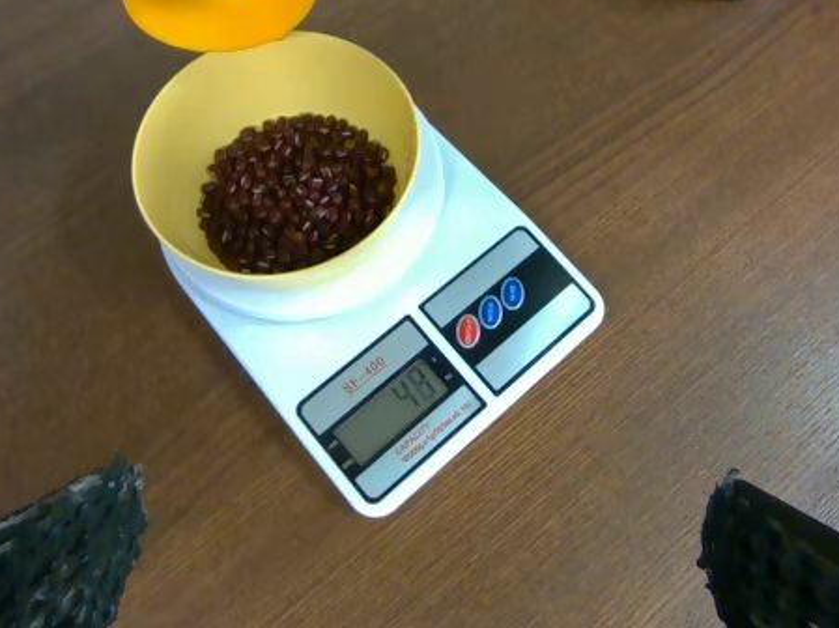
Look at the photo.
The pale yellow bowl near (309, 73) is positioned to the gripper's left.
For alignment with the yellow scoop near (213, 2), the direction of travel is left.
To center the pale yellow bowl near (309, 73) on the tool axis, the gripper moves 0.058 meters left and 0.039 meters up.
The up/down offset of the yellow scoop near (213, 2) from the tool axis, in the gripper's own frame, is 0.070 meters up.
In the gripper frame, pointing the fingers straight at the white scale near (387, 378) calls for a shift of 0.020 meters left and 0.086 meters down.
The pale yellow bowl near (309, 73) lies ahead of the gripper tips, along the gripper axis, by 0.232 meters.
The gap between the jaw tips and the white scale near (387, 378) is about 0.185 meters.
